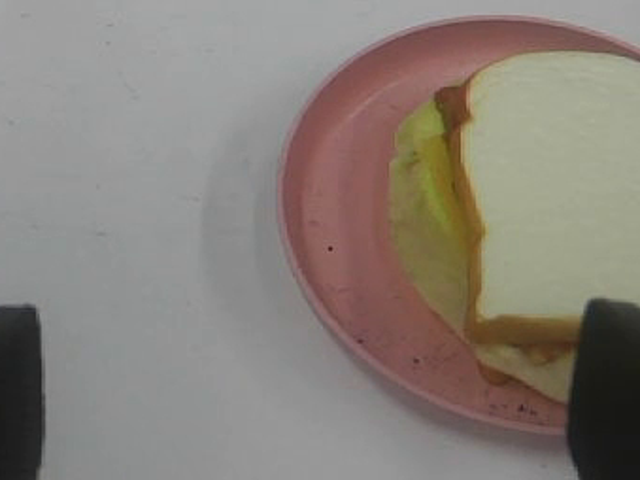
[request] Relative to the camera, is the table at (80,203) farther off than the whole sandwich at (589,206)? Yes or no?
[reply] yes
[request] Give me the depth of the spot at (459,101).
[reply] 39 centimetres from the camera.
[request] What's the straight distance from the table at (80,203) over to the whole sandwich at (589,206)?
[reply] ~22 centimetres
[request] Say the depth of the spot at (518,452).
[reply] That's 37 centimetres.
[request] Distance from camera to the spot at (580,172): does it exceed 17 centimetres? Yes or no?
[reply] yes
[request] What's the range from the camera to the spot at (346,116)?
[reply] 44 centimetres, roughly.
